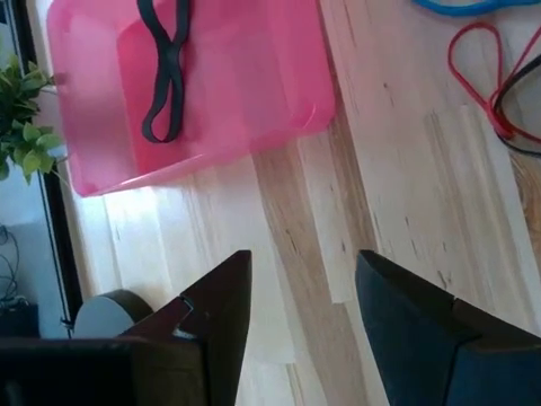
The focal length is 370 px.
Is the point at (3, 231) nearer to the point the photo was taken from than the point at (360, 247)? no
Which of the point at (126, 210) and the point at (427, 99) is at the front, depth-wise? the point at (427, 99)
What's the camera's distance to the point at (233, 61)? about 307 mm
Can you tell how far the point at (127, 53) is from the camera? about 384 mm
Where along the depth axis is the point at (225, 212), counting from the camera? about 326 mm
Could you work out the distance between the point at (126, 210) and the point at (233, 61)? about 209 mm
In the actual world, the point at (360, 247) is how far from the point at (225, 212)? about 126 mm
